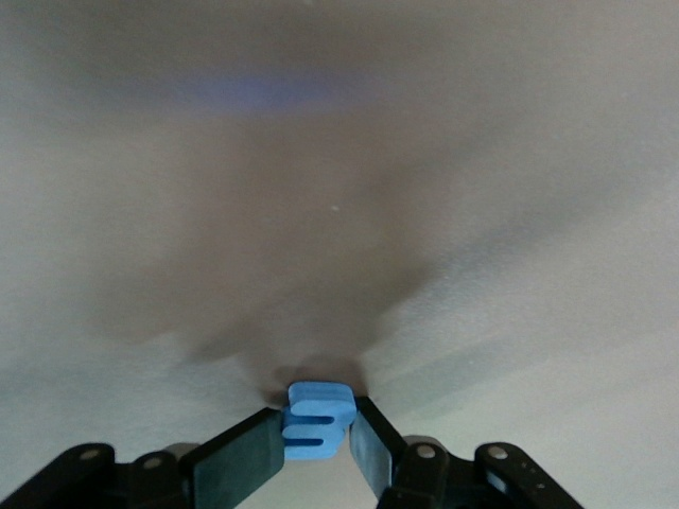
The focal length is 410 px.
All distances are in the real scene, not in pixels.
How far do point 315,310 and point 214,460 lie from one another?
0.161ft

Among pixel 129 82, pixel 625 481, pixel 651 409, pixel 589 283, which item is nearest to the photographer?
pixel 129 82

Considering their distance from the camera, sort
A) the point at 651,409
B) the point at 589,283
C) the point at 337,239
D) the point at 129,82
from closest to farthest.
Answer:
the point at 129,82
the point at 337,239
the point at 589,283
the point at 651,409

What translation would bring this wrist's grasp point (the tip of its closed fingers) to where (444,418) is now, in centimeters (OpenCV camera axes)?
(5.1, 0.2, 0.1)

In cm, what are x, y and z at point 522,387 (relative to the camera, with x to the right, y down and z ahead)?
(7.1, 5.1, 16.1)

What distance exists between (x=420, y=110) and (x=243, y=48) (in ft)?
0.124

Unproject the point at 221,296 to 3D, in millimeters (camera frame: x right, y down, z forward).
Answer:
(-33, 10, 110)

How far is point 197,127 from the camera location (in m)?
0.082

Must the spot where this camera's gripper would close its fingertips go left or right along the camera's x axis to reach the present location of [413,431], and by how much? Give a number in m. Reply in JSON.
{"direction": "right", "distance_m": 0.039}

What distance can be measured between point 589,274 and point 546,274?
0.015m

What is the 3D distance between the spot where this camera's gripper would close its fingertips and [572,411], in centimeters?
11.2

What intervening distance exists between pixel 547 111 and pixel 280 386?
11.1 centimetres

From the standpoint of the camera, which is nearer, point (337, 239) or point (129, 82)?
point (129, 82)

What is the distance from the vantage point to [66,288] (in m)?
0.099

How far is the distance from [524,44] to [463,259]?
55 millimetres

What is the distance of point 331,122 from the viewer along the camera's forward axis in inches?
3.38

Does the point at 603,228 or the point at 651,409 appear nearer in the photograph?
the point at 603,228

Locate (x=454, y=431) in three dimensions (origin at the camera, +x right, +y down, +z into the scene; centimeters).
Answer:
(4.7, 7.3, 17.4)

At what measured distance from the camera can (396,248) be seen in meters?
0.109

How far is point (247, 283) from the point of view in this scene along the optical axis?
4.25 inches

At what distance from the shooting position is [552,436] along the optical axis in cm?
19.1

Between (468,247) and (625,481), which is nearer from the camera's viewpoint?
(468,247)

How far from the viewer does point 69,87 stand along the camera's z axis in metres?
0.075

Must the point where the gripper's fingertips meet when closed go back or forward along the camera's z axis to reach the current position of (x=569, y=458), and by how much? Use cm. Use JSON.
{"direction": "forward", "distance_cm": 4.5}

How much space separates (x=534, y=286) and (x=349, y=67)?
0.087 m

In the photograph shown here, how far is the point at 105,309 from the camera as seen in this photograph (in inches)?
4.11

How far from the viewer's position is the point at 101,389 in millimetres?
125
